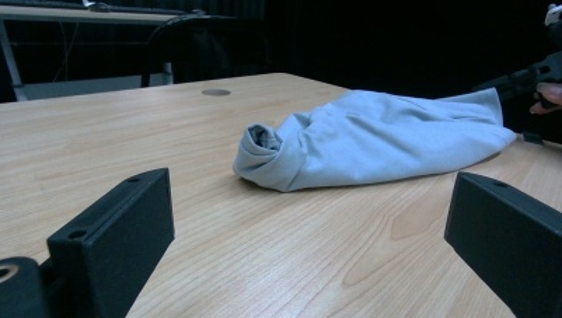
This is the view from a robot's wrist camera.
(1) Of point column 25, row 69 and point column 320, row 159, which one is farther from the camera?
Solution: point column 25, row 69
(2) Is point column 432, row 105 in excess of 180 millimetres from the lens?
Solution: Yes.
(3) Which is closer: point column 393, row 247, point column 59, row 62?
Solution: point column 393, row 247
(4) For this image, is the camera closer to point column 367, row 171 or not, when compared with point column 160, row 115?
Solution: Yes.
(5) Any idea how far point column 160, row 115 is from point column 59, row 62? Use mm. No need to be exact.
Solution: 1867
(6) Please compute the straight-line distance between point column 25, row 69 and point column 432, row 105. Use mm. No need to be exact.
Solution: 2126
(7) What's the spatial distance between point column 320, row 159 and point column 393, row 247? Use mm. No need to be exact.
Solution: 89
